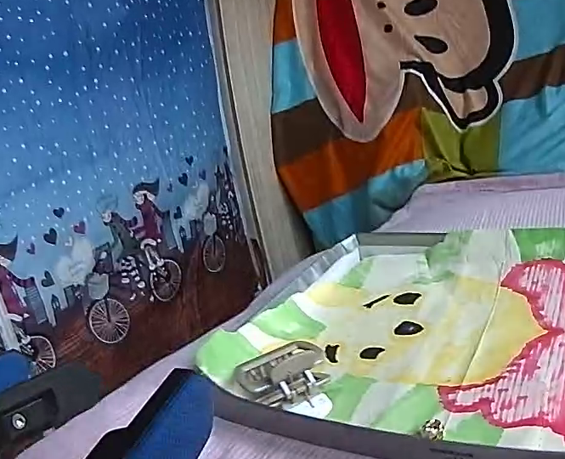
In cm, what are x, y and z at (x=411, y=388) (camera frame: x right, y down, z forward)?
(8.1, 10.5, 32.4)

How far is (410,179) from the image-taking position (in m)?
1.305

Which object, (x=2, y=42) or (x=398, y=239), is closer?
(x=398, y=239)

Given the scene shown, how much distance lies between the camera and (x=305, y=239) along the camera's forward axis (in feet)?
5.406

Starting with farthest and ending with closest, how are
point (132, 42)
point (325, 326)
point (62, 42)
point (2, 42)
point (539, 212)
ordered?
point (132, 42), point (62, 42), point (2, 42), point (539, 212), point (325, 326)

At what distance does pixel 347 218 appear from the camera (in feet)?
4.760

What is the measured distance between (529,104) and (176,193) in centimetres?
90.2

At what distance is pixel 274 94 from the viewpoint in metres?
1.529

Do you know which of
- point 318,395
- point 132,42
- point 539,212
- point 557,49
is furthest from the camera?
point 557,49

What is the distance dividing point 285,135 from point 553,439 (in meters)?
1.347

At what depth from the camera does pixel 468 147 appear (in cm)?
128.4

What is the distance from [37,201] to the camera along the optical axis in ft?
2.915

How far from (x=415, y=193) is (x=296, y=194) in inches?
16.00

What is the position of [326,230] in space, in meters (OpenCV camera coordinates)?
(0.128, 0.004, 1.520)

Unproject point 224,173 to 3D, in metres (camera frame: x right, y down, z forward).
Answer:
(-0.150, -0.139, 1.331)

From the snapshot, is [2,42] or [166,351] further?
[166,351]

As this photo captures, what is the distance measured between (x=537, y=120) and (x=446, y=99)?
26.3 centimetres

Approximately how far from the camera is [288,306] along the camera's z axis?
43.6cm

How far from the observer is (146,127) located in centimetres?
109.8

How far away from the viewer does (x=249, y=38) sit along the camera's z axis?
4.753 ft

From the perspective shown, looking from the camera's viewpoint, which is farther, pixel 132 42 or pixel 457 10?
pixel 457 10

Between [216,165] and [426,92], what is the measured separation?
1.911ft

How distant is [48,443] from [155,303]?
0.775 meters
